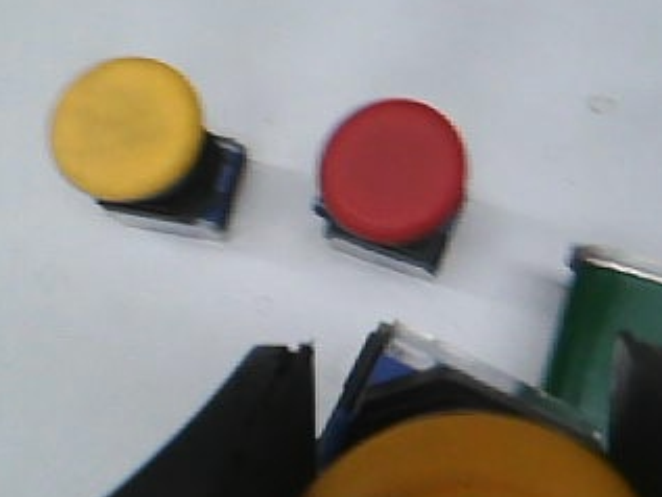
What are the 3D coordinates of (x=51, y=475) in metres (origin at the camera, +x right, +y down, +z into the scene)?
(-0.083, 0.067, 0.327)

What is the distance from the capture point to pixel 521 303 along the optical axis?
12.75 inches

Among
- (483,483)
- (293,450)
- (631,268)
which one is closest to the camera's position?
(483,483)

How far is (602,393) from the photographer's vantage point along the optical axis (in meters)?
0.249

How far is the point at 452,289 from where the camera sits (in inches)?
12.88

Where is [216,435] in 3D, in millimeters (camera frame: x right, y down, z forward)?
(-11, 18, 102)

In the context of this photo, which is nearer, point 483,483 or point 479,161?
point 483,483

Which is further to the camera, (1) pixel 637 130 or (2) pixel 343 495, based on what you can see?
(1) pixel 637 130

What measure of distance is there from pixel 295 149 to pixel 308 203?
0.75 inches

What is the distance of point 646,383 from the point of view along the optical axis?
116 millimetres

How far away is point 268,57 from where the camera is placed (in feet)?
1.141

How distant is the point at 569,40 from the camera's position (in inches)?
13.33

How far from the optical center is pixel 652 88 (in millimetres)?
333

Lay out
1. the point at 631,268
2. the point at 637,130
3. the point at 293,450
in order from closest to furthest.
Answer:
1. the point at 293,450
2. the point at 631,268
3. the point at 637,130

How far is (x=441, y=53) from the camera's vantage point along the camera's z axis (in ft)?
1.123

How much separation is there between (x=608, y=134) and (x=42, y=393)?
19.6cm

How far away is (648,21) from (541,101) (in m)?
0.047

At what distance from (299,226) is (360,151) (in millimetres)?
78

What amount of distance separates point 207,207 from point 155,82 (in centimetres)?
5.4

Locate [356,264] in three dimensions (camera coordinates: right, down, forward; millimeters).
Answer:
(8, 5, 332)

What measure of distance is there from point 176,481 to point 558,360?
0.584ft

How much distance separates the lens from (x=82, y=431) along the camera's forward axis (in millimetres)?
329

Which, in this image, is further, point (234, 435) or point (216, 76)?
point (216, 76)
